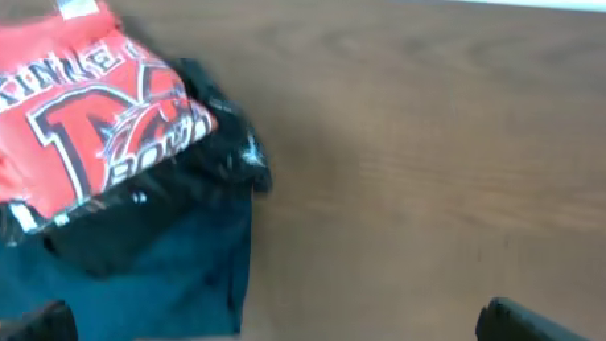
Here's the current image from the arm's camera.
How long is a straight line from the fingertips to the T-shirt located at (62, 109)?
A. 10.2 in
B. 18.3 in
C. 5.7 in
A. 10.2 in

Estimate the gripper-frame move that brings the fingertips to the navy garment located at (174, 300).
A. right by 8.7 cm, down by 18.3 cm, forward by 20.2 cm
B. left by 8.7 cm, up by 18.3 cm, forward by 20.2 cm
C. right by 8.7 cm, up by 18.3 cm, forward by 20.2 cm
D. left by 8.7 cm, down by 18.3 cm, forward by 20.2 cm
D. left by 8.7 cm, down by 18.3 cm, forward by 20.2 cm

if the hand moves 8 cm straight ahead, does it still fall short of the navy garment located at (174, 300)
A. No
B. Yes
B. Yes

